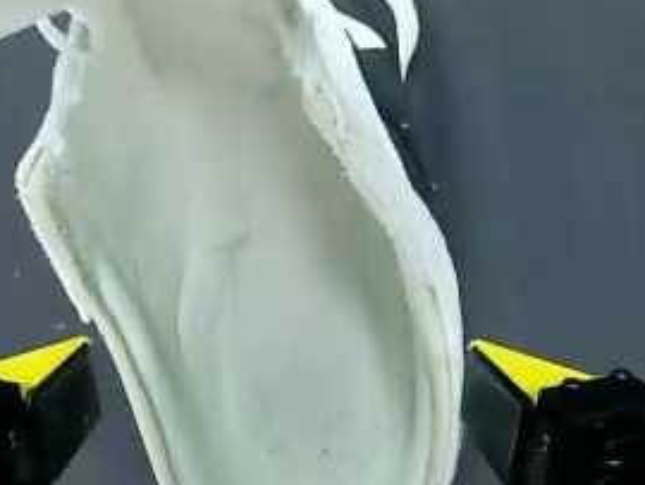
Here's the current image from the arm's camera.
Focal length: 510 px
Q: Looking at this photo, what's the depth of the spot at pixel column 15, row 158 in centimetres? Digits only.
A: 18.7
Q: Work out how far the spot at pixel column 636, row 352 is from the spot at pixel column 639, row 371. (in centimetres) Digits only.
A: 1.0
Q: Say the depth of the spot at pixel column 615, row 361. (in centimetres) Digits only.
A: 19.0
